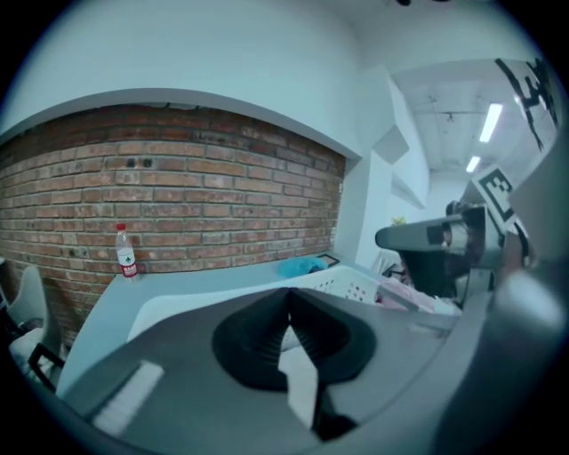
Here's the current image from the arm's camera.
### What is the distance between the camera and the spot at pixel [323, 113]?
0.518 m

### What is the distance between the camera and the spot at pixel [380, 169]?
0.786 m

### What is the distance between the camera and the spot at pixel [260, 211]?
0.611 m

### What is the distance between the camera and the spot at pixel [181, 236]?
0.453 m

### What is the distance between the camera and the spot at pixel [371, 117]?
0.639 m

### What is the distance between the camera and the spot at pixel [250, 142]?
0.520 m

